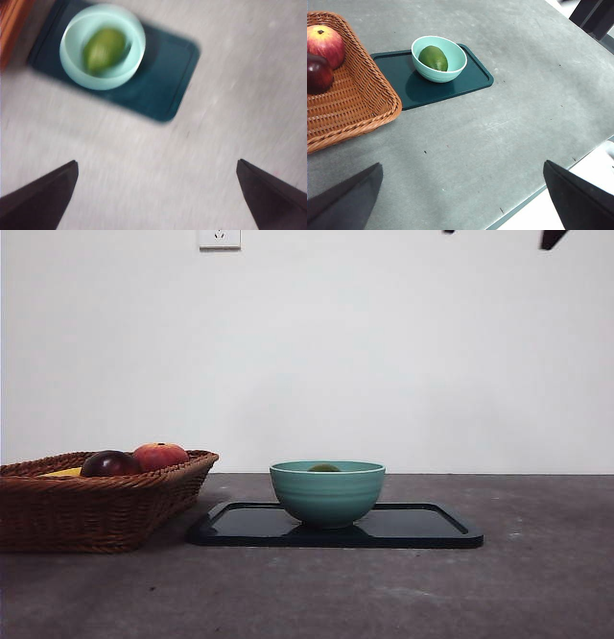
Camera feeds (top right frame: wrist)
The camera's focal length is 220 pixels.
Seen from the camera, the pale teal bowl at pixel (456,53) lies at a depth of 50.1cm.
Measured from the camera, the spot at pixel (445,129) is 42.1cm away.
The green avocado at pixel (432,57) is at a depth of 45.8cm.
When the dark tray at pixel (475,77) and the spot at pixel (573,65) are compared by camera distance, the farther is the spot at pixel (573,65).
The green avocado at pixel (432,57) lies at a distance from the pale teal bowl at pixel (456,53) of about 6.8cm.
